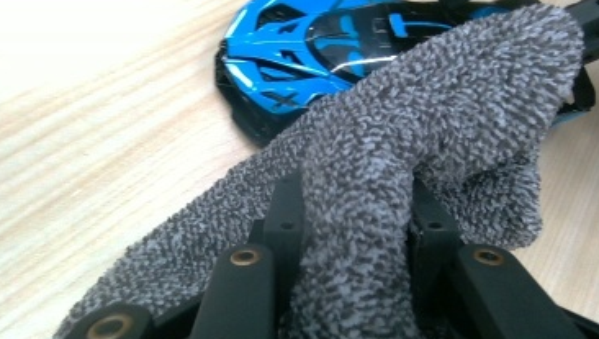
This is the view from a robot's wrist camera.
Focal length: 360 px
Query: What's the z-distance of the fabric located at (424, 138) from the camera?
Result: 7 centimetres
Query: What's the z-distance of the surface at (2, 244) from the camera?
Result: 10 centimetres
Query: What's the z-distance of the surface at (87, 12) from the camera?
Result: 14 centimetres
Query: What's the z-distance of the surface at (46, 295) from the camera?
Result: 10 centimetres
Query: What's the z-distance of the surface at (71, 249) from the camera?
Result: 11 centimetres
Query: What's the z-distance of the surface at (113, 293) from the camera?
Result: 8 centimetres
